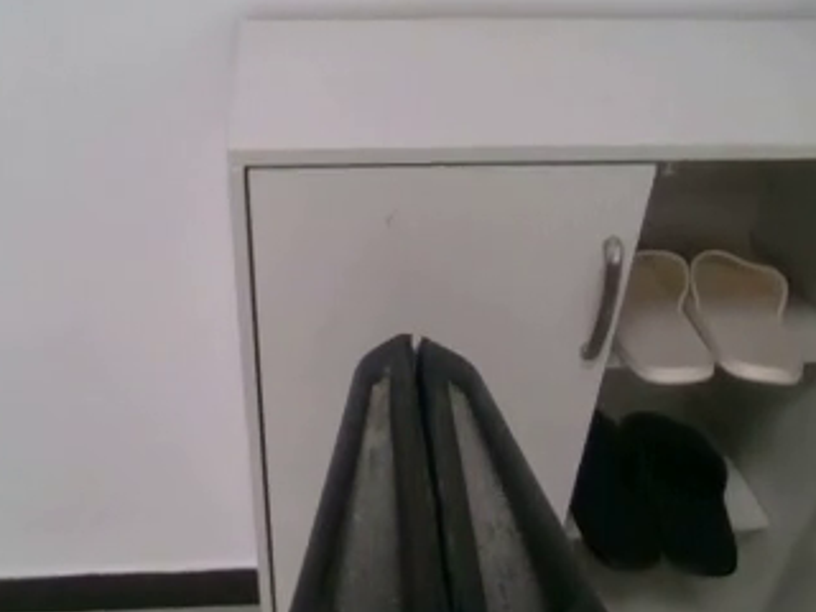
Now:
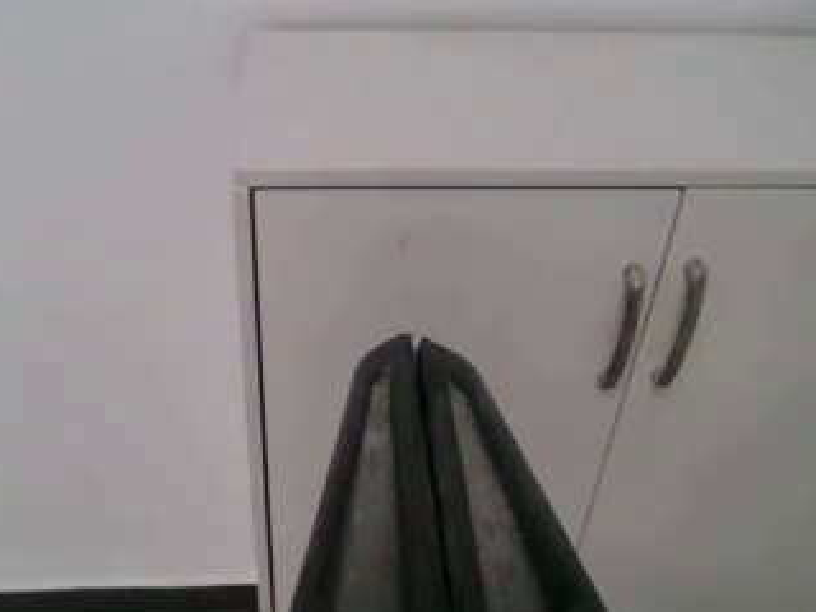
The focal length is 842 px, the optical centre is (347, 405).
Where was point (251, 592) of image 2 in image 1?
[251, 576]
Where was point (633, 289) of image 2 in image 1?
[612, 262]
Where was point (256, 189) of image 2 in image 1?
[250, 169]
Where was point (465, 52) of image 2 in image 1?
[449, 39]
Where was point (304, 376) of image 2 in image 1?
[299, 350]
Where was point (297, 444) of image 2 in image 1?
[292, 418]
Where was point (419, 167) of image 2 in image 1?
[404, 146]
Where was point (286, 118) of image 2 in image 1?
[278, 103]
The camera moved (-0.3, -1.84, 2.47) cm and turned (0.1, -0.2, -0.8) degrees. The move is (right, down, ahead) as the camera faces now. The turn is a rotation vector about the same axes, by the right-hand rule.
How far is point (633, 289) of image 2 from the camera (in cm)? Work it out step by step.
Same point in image 1: (612, 262)
Lens distortion: small
Corrected for the turn = (612, 262) rotated by (-0.1, 0.2, 0.8) degrees = (617, 267)
Disparity in y = 267 - 289 = -22 px
Pixels from centre = 267 - 405 = -138 px
Depth = (focal length · move down - pixels from centre · move ahead) / disparity = (842 · (-1.84) - (-138) · 2.47) / (-22) = (-1549.28 - (-340.86)) / (-22) = -1208.42 / (-22) = 54.9 cm
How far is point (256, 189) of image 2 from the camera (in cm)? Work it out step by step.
Same point in image 1: (250, 169)
Lens distortion: small
Corrected for the turn = (250, 169) rotated by (-0.1, 0.2, 0.8) degrees = (256, 169)
Disparity in y = 169 - 189 = -20 px
Pixels from centre = 169 - 405 = -236 px
Depth = (focal length · move down - pixels from centre · move ahead) / disparity = (842 · (-1.84) - (-236) · 2.47) / (-20) = (-1549.28 - (-582.92)) / (-20) = -966.36 / (-20) = 48.3 cm
